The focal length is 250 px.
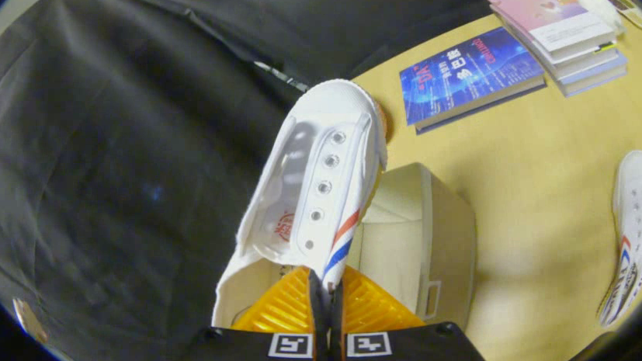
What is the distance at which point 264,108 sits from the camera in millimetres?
737

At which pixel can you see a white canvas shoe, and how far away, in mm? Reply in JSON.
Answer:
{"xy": [321, 173], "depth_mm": 142}

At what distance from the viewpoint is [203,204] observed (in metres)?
0.57

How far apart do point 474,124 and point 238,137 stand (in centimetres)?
58.0

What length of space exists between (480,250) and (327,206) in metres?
0.26

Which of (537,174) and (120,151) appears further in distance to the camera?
(120,151)

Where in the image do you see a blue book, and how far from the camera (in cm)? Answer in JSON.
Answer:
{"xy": [468, 75], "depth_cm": 34.7}

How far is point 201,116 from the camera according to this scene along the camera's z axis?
0.61 metres

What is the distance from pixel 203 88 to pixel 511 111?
0.73 metres

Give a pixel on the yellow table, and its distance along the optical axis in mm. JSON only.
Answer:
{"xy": [546, 188], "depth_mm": 227}

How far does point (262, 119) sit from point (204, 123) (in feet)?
0.59

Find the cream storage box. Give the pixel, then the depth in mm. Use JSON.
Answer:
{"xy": [438, 227], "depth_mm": 191}

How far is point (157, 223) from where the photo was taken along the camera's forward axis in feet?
1.60

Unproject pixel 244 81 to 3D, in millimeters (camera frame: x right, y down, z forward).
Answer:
(-238, -349, 707)

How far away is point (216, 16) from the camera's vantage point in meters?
0.58

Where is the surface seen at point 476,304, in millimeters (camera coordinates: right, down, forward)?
(188, 180, 235)

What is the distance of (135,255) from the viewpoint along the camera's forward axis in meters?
0.43

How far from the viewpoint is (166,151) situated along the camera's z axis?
534mm

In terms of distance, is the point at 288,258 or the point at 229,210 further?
the point at 229,210

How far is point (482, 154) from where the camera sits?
324 mm

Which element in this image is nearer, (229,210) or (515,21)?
(515,21)
